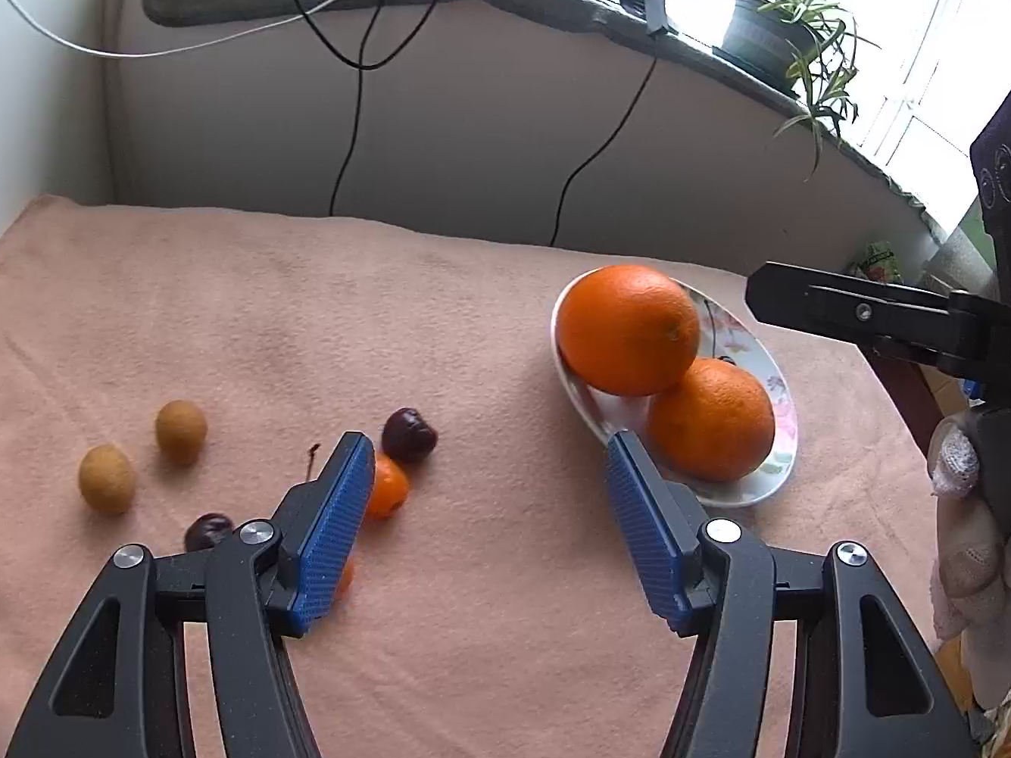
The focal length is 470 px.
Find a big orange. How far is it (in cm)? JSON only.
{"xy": [627, 324], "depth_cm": 19.2}
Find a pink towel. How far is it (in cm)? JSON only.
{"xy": [492, 656], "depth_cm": 14.6}
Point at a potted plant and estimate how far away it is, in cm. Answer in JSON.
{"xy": [787, 37], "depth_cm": 41.8}
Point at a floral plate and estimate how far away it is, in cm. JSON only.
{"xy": [724, 338], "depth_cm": 30.8}
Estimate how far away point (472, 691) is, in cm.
13.3
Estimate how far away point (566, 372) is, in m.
0.23
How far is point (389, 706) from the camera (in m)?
0.12
